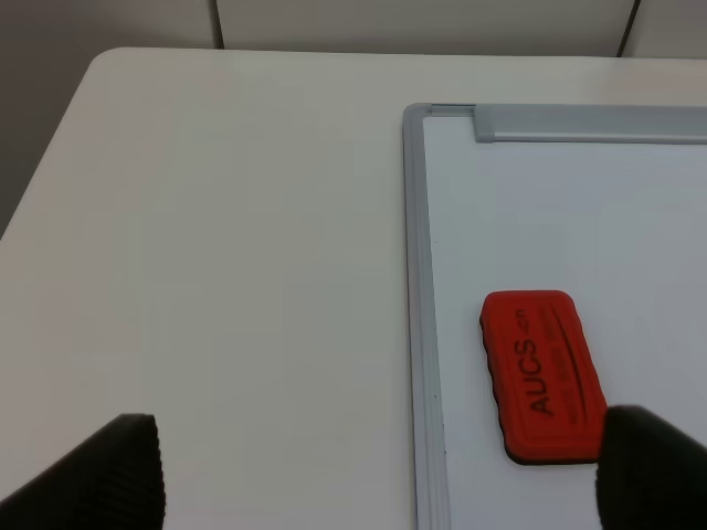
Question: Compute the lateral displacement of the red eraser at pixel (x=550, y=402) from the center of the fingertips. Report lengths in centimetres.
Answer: 10.3 centimetres right, roughly.

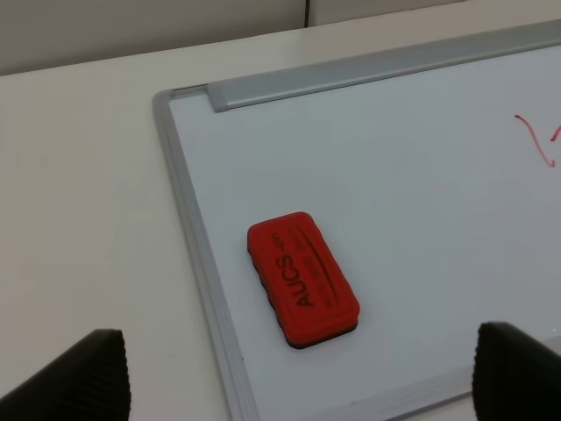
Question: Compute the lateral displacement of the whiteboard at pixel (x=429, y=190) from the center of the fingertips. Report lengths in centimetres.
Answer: 13.1 centimetres right, roughly.

